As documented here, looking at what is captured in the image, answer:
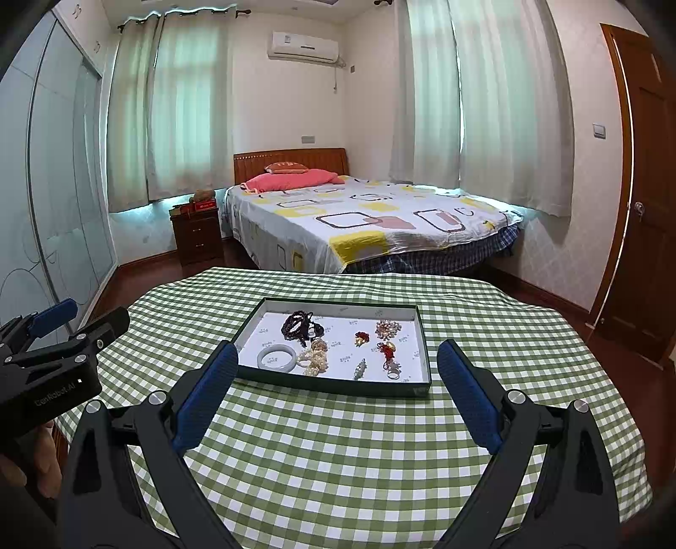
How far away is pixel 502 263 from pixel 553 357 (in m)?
1.547

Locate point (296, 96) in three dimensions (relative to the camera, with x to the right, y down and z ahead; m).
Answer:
(-0.488, -2.045, 2.512)

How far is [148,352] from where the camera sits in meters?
0.421

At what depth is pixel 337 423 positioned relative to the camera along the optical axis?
1.039 feet

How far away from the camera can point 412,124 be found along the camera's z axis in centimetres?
196.0

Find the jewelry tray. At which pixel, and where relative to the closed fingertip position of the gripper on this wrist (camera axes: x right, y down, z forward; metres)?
(338, 387), offset (-0.001, 0.132, 0.226)

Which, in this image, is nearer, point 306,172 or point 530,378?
point 530,378

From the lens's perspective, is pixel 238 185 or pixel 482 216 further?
pixel 238 185

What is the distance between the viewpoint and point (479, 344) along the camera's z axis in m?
0.444

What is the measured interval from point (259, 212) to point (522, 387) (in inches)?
57.84

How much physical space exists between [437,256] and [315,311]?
72.9cm

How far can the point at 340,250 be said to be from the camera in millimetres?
830

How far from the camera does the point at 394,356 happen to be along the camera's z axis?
0.437 metres

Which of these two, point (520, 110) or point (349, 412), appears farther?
point (520, 110)

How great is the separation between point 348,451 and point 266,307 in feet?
1.227

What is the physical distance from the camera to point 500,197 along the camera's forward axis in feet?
4.889

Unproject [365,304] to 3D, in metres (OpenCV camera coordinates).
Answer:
(0.056, 0.067, 0.537)

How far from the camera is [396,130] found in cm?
214.1
